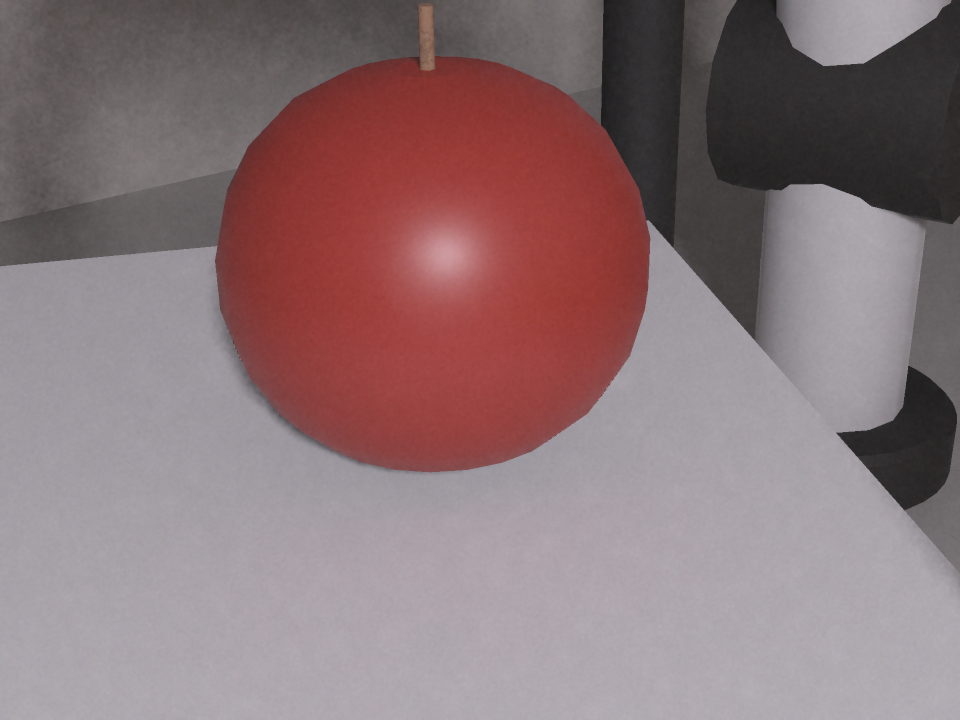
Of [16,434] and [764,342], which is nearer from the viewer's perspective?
[16,434]

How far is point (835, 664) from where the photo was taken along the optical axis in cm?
20.4

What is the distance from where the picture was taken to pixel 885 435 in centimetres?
68.2

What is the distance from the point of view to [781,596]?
0.716ft

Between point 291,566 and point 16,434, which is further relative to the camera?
point 16,434

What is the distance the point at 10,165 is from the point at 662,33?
0.80m

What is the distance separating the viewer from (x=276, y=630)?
21.3cm

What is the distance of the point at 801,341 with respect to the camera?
0.67 m

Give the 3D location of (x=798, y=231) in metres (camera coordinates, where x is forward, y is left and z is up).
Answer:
(0.652, -0.143, 0.058)

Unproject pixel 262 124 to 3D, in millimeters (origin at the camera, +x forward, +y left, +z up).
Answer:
(1145, 172, 186)

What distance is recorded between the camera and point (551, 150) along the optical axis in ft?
0.73

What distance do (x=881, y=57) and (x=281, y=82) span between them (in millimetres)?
637

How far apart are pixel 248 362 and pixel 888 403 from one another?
0.51 metres

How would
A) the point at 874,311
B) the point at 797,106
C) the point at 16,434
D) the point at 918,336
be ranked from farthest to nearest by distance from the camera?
1. the point at 918,336
2. the point at 874,311
3. the point at 797,106
4. the point at 16,434

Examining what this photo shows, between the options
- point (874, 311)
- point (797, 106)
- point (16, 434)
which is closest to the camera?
point (16, 434)

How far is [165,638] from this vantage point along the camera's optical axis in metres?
0.21

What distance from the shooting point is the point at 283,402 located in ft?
0.76

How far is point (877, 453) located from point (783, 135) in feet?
0.51

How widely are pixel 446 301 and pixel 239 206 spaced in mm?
40

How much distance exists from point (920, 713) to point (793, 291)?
19.09 inches

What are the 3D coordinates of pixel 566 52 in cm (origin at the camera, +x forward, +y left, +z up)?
(129.6, -7.7, 27.5)

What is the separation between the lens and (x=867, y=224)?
0.64 metres
